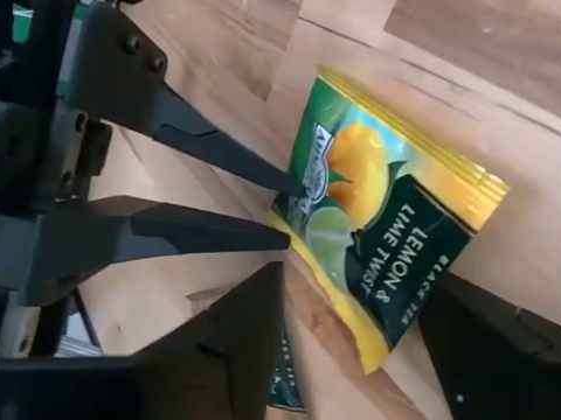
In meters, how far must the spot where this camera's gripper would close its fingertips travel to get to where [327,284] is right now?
0.023

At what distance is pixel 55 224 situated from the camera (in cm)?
11.6

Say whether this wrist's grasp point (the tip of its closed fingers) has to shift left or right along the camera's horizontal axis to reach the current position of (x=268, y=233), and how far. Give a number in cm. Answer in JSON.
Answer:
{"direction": "left", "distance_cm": 2.6}

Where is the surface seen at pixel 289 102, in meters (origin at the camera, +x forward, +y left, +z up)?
(0.140, -0.004, 0.040)

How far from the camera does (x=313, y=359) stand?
13.7 cm

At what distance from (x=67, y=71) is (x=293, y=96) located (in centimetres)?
7.0

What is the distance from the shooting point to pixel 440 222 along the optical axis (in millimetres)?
95

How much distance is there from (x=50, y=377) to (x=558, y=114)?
0.320ft

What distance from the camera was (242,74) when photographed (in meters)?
0.161

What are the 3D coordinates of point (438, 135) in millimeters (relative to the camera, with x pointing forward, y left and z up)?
(97, -43, 20)

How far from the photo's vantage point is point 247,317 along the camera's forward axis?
7.1cm

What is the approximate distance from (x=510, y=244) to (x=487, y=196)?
0.041 feet

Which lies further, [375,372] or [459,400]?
[375,372]

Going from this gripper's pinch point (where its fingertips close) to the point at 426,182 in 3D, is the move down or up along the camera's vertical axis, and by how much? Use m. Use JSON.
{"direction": "up", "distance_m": 0.026}

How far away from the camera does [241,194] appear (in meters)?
0.167

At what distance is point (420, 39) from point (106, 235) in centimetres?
11.1

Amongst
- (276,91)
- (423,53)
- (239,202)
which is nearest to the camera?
(423,53)

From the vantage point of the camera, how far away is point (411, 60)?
10.2cm

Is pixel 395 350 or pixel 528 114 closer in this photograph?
pixel 528 114

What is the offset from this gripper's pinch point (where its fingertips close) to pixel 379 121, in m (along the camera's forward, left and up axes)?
(0.001, -0.007, 0.044)

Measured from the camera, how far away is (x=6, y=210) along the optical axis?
0.380ft

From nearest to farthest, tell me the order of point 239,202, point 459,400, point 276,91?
point 459,400, point 276,91, point 239,202

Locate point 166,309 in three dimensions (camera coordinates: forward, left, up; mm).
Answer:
(227, 65, -58)

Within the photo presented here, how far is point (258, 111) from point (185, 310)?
4.64 inches

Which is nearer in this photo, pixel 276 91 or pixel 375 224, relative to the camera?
pixel 375 224

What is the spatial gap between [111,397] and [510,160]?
8.9 cm

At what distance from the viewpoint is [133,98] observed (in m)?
0.121
